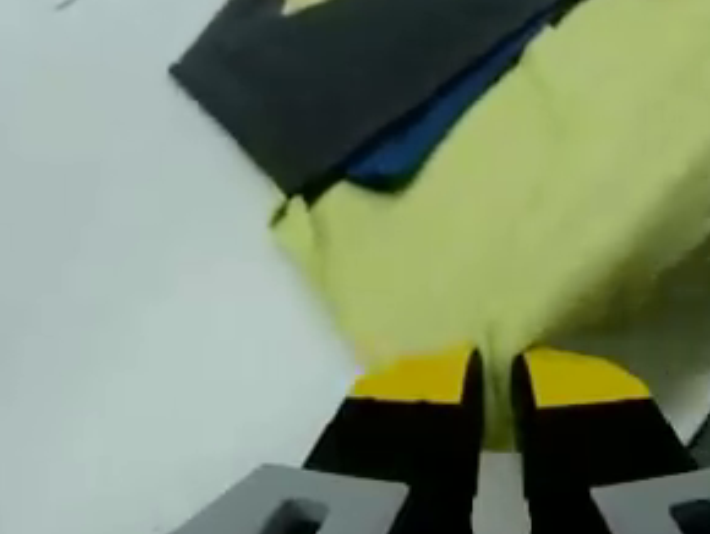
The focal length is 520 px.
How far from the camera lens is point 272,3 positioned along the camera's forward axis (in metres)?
0.34

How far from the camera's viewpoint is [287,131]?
296 mm

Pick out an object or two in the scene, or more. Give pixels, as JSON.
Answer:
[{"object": "pale yellow garment", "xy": [596, 177]}, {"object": "round white table", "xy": [8, 214]}]

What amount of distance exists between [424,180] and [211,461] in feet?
0.62

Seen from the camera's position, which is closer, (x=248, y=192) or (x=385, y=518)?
(x=385, y=518)

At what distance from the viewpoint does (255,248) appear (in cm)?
28.2

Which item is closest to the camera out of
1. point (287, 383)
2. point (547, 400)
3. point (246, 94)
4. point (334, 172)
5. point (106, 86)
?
point (547, 400)

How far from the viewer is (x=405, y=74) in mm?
296

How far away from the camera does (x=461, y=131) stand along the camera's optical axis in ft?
0.92

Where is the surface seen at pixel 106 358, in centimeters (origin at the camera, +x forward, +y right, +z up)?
(27.5, -14.5, -6.0)

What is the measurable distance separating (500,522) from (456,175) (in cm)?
17.9

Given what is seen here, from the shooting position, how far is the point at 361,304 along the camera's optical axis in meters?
0.26

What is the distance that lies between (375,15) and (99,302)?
10.14 inches

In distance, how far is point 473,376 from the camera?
0.355ft

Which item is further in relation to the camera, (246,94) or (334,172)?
(246,94)

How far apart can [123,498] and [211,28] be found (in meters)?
0.31

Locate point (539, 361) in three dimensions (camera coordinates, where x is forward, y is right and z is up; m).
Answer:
(0.107, 0.038, -0.022)

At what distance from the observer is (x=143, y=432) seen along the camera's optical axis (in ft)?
0.84
